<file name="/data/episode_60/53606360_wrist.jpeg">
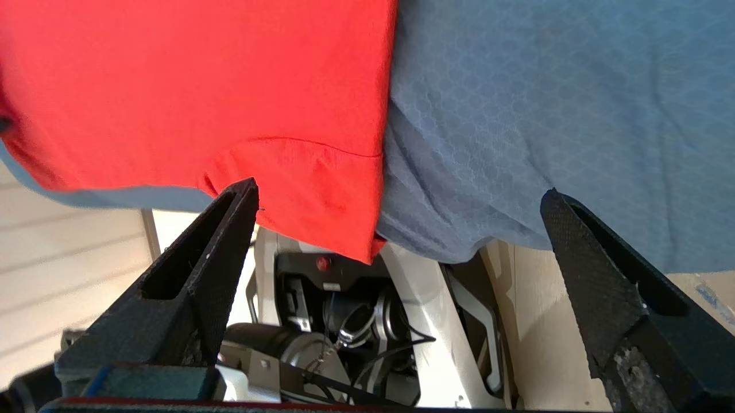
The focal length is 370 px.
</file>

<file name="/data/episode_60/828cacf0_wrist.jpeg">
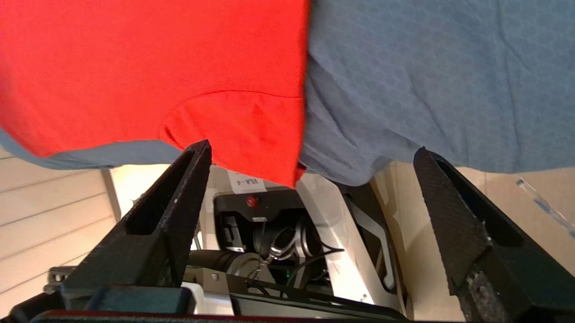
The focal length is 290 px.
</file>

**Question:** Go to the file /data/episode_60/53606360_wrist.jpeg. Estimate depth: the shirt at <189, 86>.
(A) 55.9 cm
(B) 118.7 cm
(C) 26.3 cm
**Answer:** C

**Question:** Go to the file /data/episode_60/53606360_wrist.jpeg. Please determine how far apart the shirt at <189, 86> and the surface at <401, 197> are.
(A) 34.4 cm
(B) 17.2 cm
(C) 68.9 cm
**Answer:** B

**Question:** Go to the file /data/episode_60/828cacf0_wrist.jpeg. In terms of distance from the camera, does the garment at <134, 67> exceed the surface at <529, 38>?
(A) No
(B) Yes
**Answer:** B

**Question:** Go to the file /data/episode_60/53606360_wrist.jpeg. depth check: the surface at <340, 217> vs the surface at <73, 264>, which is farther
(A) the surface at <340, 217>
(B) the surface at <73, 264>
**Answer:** B

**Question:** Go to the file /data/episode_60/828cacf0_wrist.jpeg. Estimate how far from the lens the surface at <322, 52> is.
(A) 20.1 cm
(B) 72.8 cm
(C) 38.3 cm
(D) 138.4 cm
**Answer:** A

